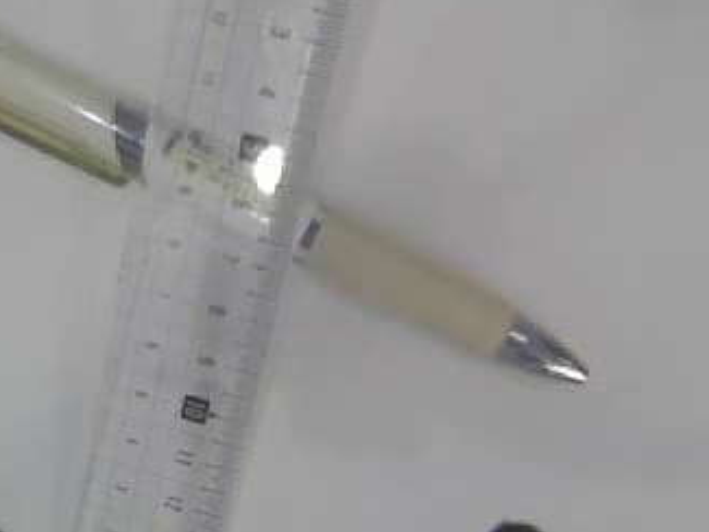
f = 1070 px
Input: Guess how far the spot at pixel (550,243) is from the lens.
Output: It's 19.7 centimetres away.
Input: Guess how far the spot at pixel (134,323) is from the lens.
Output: It's 19.8 centimetres away.
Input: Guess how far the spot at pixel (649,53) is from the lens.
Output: It's 19.2 centimetres away.
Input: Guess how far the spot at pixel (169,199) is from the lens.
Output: It's 19.1 centimetres away.
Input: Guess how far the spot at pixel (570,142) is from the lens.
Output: It's 19.4 centimetres away.
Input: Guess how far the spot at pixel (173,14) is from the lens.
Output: It's 19.4 centimetres away.
